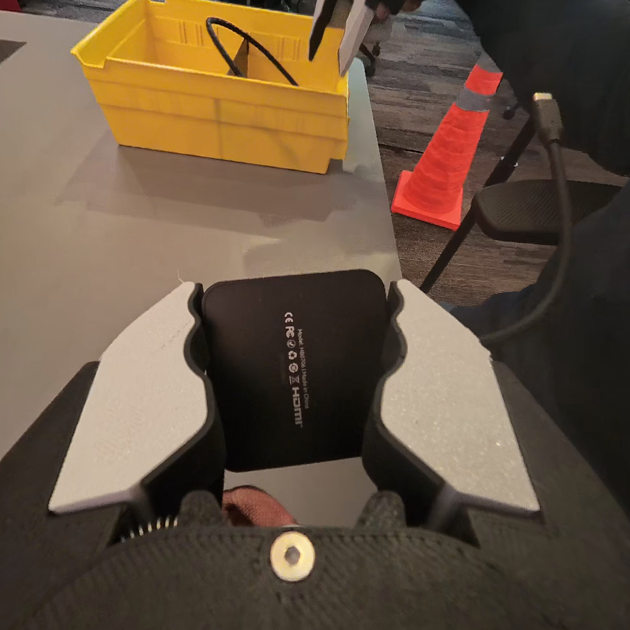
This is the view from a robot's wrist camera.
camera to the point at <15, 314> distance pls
281 mm
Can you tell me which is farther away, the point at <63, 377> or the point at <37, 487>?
the point at <63, 377>
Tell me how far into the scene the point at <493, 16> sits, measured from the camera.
377 mm
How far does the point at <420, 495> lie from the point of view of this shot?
66 mm
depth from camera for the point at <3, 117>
426 mm
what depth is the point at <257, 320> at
112 mm
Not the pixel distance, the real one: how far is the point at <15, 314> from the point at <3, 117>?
326 mm
